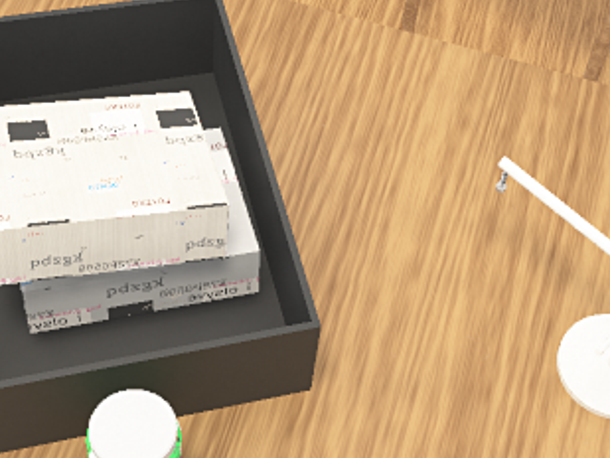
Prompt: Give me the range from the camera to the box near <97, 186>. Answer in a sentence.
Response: From the lens, the box near <97, 186> is about 1.13 m away.

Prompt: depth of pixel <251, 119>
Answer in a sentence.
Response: Pixel <251, 119> is at a depth of 1.24 m.

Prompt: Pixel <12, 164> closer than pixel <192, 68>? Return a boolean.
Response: True

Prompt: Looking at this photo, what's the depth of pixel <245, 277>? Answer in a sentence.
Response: The range from the camera to pixel <245, 277> is 1.22 m.

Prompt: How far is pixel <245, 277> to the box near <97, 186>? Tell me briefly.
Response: Straight-line distance, pixel <245, 277> to the box near <97, 186>: 0.17 m.

